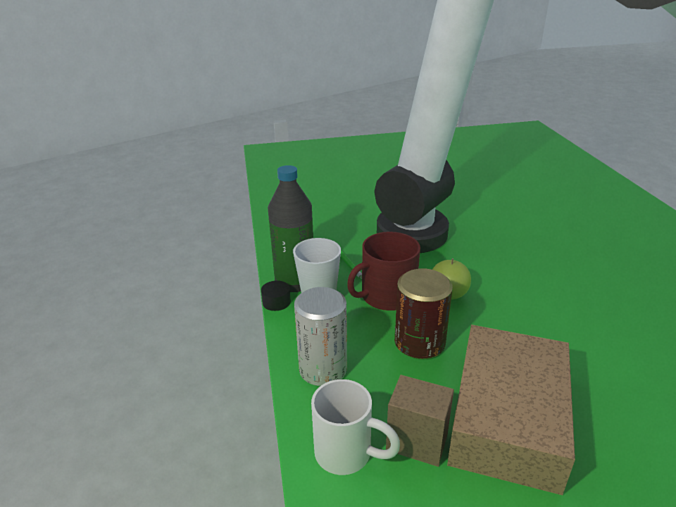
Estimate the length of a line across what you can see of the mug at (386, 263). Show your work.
Actual size ~ 12.7 cm
Edges: (369, 304), (400, 233)
Apparent size = sqrt((400 - 369)**2 + (304 - 233)**2) = 77 px
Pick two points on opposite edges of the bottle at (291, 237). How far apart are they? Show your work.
Actual size ~ 21.2 cm
Edges: (287, 165), (295, 292)
Apparent size = sqrt((295 - 287)**2 + (292 - 165)**2) = 127 px
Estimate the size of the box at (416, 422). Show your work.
Actual size ~ 9.1 cm
Edges: (407, 456), (428, 382)
Apparent size = sqrt((428 - 407)**2 + (456 - 382)**2) = 77 px
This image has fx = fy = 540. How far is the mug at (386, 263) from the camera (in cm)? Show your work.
Depth = focal length * actual size / apparent size = 540 * 12.7 / 77 = 89.1 cm
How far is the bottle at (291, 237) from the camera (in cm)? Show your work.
Depth = focal length * actual size / apparent size = 540 * 21.2 / 127 = 90.1 cm
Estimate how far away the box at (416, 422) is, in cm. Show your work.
Depth = focal length * actual size / apparent size = 540 * 9.1 / 77 = 63.8 cm
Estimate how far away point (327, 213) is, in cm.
112.5
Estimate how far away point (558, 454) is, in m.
0.55
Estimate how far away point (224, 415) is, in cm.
154.0
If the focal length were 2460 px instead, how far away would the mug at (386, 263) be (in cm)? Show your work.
Depth = focal length * actual size / apparent size = 2460 * 12.7 / 77 = 405.7 cm
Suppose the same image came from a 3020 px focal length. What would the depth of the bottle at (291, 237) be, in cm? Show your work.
Depth = focal length * actual size / apparent size = 3020 * 21.2 / 127 = 504.1 cm
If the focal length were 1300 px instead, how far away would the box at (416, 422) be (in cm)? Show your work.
Depth = focal length * actual size / apparent size = 1300 * 9.1 / 77 = 153.6 cm
